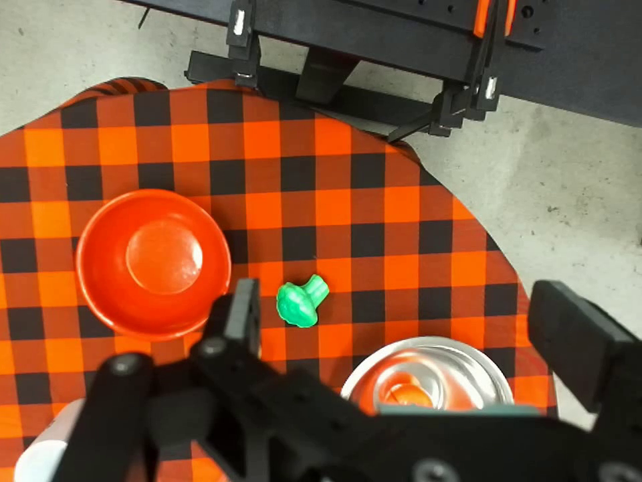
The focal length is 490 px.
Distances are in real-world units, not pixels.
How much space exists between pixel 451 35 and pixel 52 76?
98.9cm

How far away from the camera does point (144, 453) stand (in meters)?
0.09

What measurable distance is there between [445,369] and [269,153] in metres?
0.33

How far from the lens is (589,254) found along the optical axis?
136.6 cm

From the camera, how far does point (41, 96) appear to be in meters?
1.15

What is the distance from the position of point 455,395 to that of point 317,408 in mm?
551

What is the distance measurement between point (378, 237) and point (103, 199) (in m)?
0.32

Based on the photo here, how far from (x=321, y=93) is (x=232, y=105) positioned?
485 millimetres

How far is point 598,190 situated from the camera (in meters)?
1.35

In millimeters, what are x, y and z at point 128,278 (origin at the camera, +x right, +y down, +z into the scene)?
(-222, 44, 557)

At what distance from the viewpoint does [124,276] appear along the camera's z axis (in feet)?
1.81

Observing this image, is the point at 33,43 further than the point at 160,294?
Yes

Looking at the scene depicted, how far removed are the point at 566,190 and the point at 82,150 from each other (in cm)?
121.4

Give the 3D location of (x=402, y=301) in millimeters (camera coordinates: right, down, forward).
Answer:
(97, 73, 594)

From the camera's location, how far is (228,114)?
554 mm

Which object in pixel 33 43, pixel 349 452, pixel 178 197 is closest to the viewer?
pixel 349 452

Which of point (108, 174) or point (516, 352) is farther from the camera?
point (516, 352)

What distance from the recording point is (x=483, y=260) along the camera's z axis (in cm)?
59.6

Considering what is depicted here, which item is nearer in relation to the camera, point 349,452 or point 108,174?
point 349,452

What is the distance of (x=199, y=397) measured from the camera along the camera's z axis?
0.11 metres

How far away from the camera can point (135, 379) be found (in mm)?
100

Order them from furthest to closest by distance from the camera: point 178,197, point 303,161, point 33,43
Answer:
point 33,43 > point 303,161 > point 178,197

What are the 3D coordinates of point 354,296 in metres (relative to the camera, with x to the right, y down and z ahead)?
(0.039, 0.066, 0.589)
